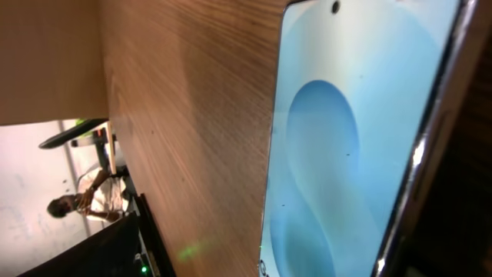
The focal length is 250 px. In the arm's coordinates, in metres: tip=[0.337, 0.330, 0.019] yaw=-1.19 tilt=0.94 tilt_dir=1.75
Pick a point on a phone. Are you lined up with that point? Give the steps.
Phone: pixel (370, 50)
Going straight down, the gripper lands at: (289, 208)
Offset right in the picture ~ 0.029 m
Offset up in the picture ~ 0.064 m
Picture right, in the arm's axes = (cos(yaw), sin(yaw)) = (cos(-1.19), sin(-1.19)) = (0.372, -0.928)
Picture up, in the arm's axes = (-sin(yaw), cos(yaw)) = (0.928, 0.372)
Move = offset right * picture right + offset up * picture up = 0.029 * (0.372, -0.928) + 0.064 * (0.928, 0.372) = (0.070, -0.003) m
New position = tip + move = (0.337, 0.330) + (0.070, -0.003) = (0.407, 0.327) m
Length of the move = sqrt(0.070**2 + (-0.003)**2) = 0.070 m
Lined up (within 0.02 m)? 0.070 >= 0.02, so no
